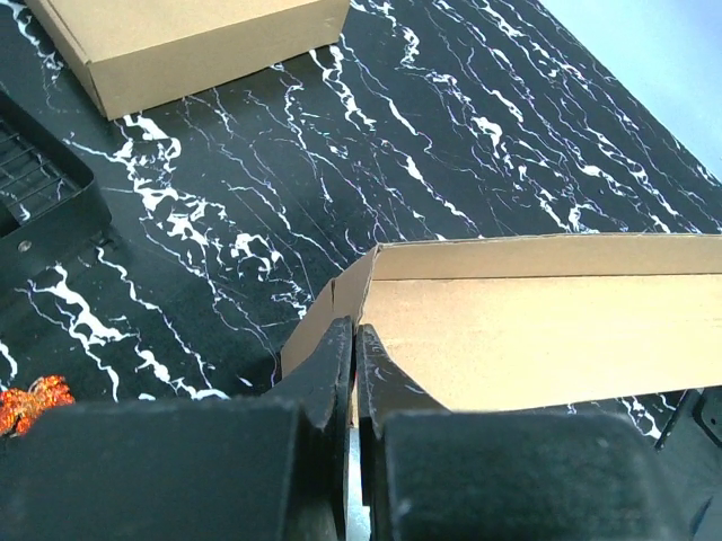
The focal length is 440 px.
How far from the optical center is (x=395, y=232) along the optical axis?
1.381 feet

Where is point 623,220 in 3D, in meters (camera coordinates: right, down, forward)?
(0.308, -0.064, 0.516)

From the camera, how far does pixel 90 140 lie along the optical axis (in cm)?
36.9

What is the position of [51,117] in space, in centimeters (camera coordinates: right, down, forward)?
(-26.3, -13.3, 36.7)

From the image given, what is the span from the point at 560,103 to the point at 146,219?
50.9 centimetres

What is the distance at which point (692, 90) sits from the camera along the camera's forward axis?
60.8cm

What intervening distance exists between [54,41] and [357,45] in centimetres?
29.3

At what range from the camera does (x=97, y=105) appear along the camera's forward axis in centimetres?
37.2

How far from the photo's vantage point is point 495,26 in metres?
0.583

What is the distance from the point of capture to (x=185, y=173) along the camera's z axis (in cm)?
38.3

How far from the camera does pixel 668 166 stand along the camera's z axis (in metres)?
0.578

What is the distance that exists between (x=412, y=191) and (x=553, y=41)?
364 millimetres

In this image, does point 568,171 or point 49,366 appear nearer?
point 49,366

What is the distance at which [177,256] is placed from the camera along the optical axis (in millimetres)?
355

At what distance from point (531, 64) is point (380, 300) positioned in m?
0.532

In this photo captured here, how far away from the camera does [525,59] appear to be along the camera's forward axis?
0.576m

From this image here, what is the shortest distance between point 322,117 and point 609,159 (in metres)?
0.367

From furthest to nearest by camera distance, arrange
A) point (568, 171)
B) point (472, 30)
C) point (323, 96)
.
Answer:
point (472, 30), point (568, 171), point (323, 96)

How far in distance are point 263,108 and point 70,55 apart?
0.160 m

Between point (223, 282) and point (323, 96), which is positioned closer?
point (223, 282)

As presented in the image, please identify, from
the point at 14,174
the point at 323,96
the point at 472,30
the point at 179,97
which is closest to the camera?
the point at 14,174

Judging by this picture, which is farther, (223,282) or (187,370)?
(223,282)

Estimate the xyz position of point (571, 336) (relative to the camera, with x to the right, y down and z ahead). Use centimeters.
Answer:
(9.4, 2.8, 19.6)
